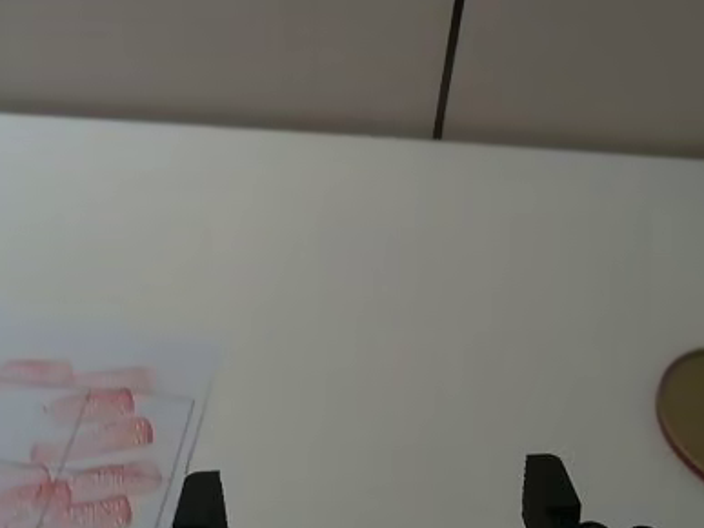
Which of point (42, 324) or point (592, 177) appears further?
point (592, 177)

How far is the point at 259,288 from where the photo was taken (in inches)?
11.90

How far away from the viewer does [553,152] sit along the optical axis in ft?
1.237

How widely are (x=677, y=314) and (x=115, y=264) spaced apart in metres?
0.243

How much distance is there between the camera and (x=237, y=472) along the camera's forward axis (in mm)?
245

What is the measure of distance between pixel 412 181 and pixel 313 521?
17.8 centimetres

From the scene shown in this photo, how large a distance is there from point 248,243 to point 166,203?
4.5 centimetres

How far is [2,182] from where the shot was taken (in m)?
0.332

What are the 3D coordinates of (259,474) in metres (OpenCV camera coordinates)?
(-0.032, 0.073, 0.246)

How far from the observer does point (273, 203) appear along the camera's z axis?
0.337 meters

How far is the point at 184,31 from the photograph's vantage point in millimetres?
353

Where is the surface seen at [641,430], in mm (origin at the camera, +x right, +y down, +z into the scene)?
(110, 63, 269)

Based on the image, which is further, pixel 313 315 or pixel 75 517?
pixel 313 315

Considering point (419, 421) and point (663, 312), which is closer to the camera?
point (419, 421)

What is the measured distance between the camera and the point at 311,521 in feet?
0.773

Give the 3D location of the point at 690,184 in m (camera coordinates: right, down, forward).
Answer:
(0.174, -0.040, 0.369)

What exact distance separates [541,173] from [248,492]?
21.9 cm

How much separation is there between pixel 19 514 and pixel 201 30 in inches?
9.19

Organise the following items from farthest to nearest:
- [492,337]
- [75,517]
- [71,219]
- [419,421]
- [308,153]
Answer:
1. [308,153]
2. [71,219]
3. [492,337]
4. [419,421]
5. [75,517]

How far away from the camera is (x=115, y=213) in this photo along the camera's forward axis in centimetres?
32.5

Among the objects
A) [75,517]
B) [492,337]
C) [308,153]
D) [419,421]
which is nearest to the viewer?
[75,517]

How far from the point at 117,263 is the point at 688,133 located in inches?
11.95

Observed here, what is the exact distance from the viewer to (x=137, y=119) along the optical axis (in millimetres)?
392
